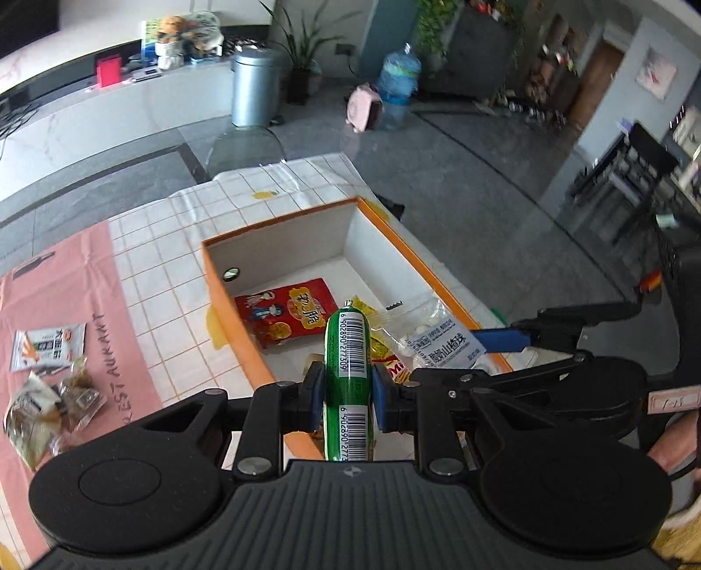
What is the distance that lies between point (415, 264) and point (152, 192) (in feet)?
3.734

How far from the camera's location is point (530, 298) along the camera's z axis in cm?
119.0

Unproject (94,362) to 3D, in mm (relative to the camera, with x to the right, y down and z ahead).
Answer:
(-307, 84, 295)

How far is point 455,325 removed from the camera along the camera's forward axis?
202 millimetres

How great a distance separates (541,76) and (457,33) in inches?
96.36

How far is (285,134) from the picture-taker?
149.0 centimetres

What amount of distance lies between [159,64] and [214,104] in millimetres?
401

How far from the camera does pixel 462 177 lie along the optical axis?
1637mm

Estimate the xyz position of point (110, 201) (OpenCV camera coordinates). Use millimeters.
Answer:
(-934, -353, 976)

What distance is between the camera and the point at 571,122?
3569 millimetres

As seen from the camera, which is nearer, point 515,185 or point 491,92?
point 515,185

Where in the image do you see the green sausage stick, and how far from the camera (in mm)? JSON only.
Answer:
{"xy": [349, 351], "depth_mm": 142}

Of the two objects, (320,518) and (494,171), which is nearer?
(320,518)

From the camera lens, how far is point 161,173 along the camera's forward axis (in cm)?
112.2

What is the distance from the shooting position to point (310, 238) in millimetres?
398

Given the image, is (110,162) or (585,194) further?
(585,194)

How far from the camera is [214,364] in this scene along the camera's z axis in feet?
1.124

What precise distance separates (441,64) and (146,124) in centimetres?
211.6
